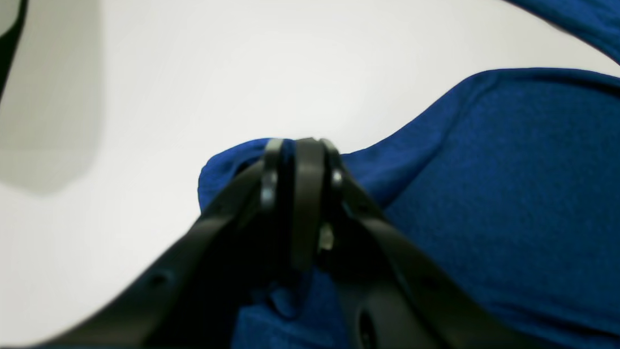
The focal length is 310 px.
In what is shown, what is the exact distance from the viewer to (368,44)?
306 millimetres

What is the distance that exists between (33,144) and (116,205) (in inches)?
3.91

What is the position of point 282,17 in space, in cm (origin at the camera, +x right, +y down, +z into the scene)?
(-2.9, -16.3, 32.1)

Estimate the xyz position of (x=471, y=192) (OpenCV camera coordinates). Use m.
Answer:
(0.123, 0.014, 0.237)

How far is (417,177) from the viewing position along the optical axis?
0.791 ft

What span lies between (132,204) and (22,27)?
24.9 centimetres

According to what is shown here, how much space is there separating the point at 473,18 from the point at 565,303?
27.5 cm

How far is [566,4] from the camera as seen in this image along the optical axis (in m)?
0.326

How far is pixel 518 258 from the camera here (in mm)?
218

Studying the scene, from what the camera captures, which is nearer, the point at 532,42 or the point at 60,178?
the point at 60,178

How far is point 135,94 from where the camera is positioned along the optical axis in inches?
10.74

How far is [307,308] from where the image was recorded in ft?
0.593

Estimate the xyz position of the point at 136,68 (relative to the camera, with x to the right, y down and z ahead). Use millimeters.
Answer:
(-164, -100, 287)

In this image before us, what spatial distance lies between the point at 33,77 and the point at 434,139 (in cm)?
36.4

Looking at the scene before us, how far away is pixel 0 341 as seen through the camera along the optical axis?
0.609 ft

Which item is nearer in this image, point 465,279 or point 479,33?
point 465,279

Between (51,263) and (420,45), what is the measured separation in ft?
1.182

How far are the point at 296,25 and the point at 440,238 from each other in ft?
0.800

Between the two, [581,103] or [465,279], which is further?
[581,103]

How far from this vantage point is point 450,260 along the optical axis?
8.54 inches

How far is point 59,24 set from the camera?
1.018 ft
